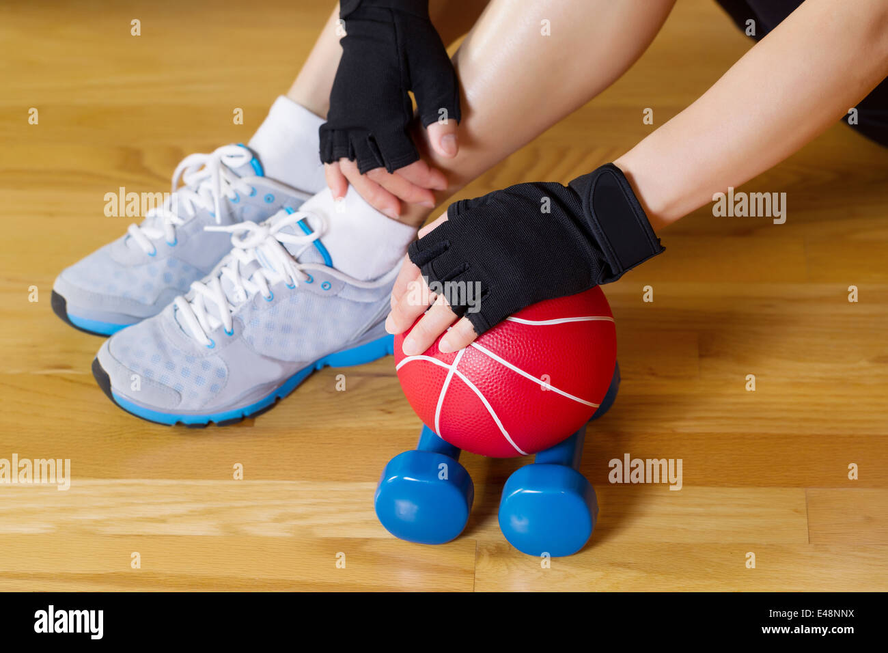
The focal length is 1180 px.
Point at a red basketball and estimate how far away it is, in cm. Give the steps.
Position in the image: (517, 378)
Edge pixels: (419, 415), (615, 340)
Span in the image = √((615 − 419)² + (415 − 340)²) = 210 px
Actual span ≈ 13.9 cm
Distance from the camera = focal length × actual span / span in the image = 1180 × 13.9 / 210 = 78.1 cm
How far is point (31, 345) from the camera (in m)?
0.986
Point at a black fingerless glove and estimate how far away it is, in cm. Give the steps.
Position in the image: (535, 244)
Edge pixels: (422, 272), (645, 217)
Span in the image = √((645 − 422)² + (272 − 217)²) = 230 px
Actual span ≈ 15.0 cm
Distance from the camera = focal length × actual span / span in the image = 1180 × 15.0 / 230 = 77.0 cm
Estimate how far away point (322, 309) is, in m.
0.909
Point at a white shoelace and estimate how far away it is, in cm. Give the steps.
Position in the image: (259, 279)
Edge pixels: (179, 311), (325, 227)
Span in the image = √((325 − 179)² + (311 − 227)²) = 168 px
Actual span ≈ 12.8 cm
Distance from the camera = focal length × actual span / span in the image = 1180 × 12.8 / 168 = 89.9 cm
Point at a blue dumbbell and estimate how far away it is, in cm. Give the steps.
Position in the image: (552, 496)
Edge pixels: (526, 552), (616, 367)
Span in the image = √((616 − 526)² + (552 − 367)²) = 206 px
Actual span ≈ 13.7 cm
Distance from the camera = focal length × actual span / span in the image = 1180 × 13.7 / 206 = 78.5 cm
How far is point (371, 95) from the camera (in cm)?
84.5
